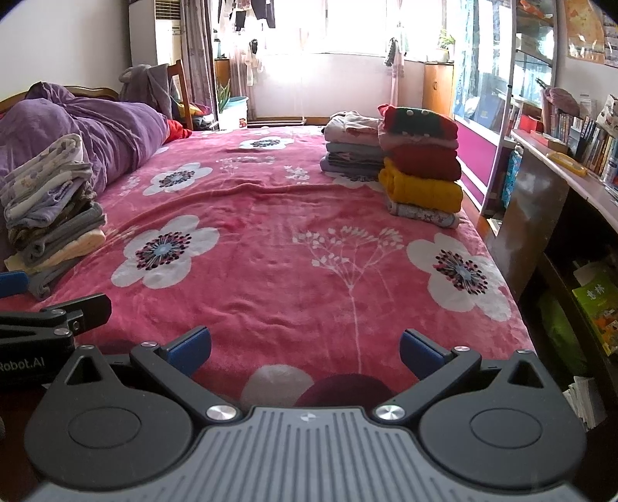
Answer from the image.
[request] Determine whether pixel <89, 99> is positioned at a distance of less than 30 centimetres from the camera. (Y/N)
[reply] N
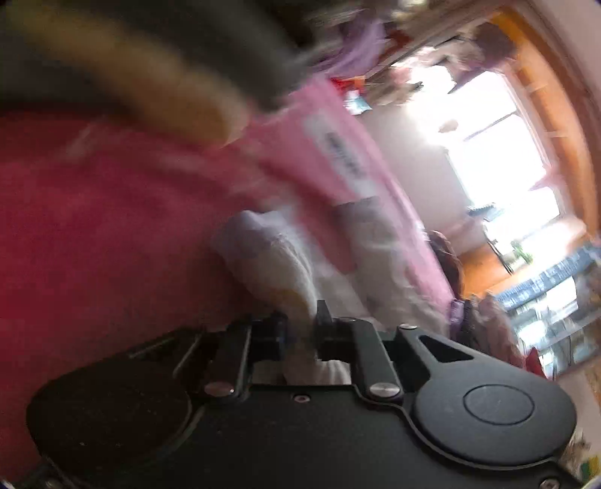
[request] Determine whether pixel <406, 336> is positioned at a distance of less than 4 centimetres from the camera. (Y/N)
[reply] N
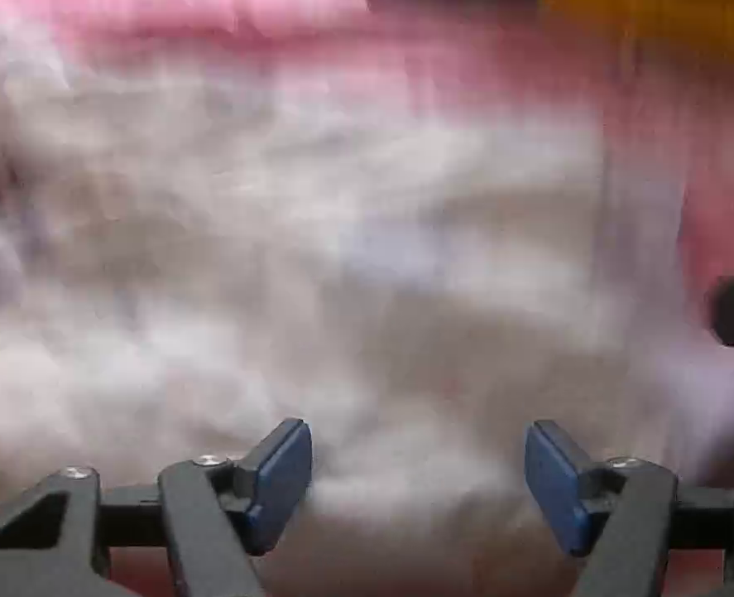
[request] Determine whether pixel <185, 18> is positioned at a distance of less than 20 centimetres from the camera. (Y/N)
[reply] N
